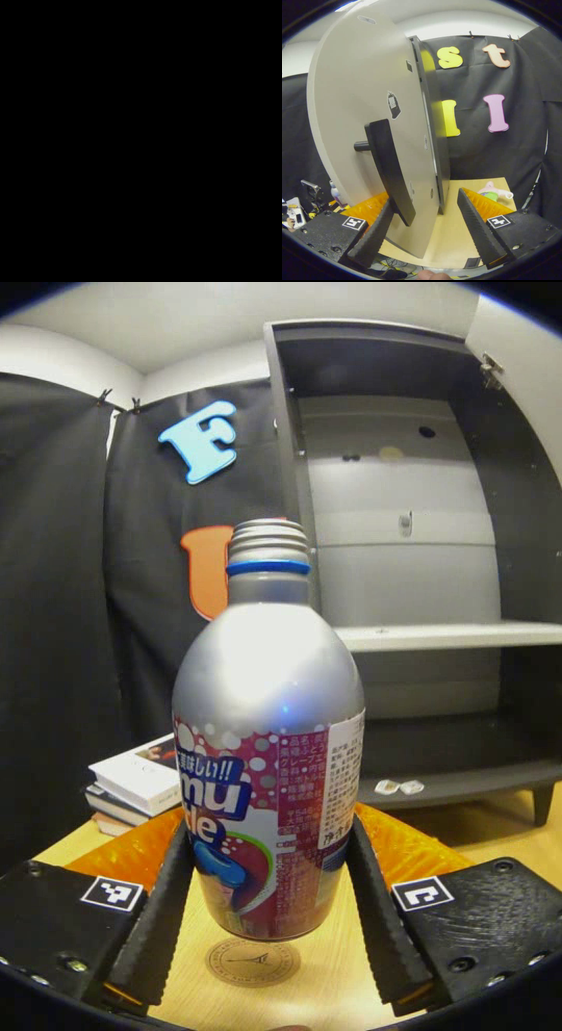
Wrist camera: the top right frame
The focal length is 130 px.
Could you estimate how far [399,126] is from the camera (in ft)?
0.642

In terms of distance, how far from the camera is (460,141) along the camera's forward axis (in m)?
0.748

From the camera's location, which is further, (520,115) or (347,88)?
(520,115)

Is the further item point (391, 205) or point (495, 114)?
point (495, 114)

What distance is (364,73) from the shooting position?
11.8 centimetres

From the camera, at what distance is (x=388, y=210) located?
97 millimetres

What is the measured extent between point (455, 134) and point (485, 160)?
26.9 cm

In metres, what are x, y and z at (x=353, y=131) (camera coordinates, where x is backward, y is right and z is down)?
(-0.107, -0.065, -0.009)

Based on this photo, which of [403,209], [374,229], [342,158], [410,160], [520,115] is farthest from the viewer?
[520,115]

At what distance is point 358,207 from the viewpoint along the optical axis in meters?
0.088

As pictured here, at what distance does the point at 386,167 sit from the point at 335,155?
0.046 meters

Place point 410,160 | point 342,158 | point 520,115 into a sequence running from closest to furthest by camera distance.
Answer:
point 342,158 → point 410,160 → point 520,115

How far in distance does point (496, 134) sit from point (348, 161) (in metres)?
0.755

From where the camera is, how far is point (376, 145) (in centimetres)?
9.1

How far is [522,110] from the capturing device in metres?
0.554

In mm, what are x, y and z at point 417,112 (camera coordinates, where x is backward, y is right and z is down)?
(-276, -10, -71)

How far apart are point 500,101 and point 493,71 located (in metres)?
0.211

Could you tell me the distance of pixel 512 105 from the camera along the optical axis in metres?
0.568

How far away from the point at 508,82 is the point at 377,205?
837 mm

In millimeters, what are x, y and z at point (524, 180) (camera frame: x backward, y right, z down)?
(-639, 751, 331)

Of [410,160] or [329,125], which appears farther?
[410,160]

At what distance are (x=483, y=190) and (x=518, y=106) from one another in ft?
1.897

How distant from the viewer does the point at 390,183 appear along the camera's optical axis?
10.4 cm
